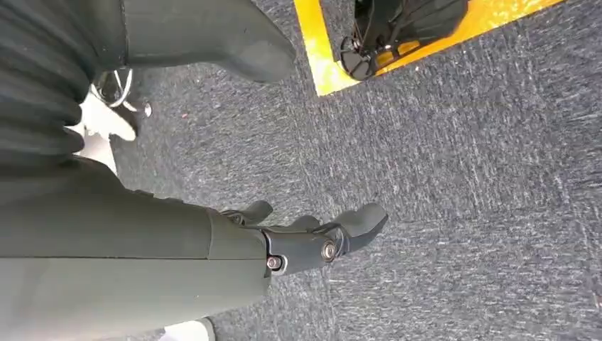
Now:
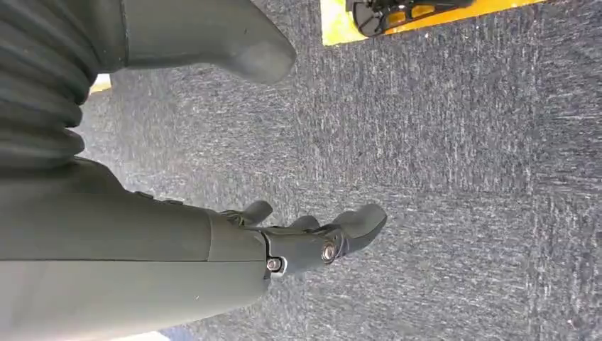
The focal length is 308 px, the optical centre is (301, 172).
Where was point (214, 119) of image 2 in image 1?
[222, 187]
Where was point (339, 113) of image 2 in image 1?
[346, 157]
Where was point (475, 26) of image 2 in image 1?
[462, 51]
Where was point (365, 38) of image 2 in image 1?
[357, 82]
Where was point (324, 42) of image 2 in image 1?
[319, 94]
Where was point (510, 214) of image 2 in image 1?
[552, 228]
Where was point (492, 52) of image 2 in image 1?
[485, 71]
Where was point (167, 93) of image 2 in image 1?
[172, 169]
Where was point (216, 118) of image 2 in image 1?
[223, 185]
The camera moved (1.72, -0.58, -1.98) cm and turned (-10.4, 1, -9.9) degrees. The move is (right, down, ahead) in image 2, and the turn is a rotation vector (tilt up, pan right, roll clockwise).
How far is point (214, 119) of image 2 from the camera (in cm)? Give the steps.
Match in image 1: (222, 187)
Lens distortion: small
Without the rotation = (222, 187) rotated by (10.4, -1, 9.9) degrees = (219, 116)
Disparity in x = 219 - 214 = 5 px, too small to triangulate
Depth by eye: about 90.5 cm
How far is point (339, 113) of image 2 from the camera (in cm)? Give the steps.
Match in image 1: (346, 157)
Lens distortion: small
Without the rotation = (346, 157) rotated by (10.4, -1, 9.9) degrees = (348, 108)
Disparity in x = 348 - 339 = 9 px, too small to triangulate
Depth by eye: about 66.9 cm
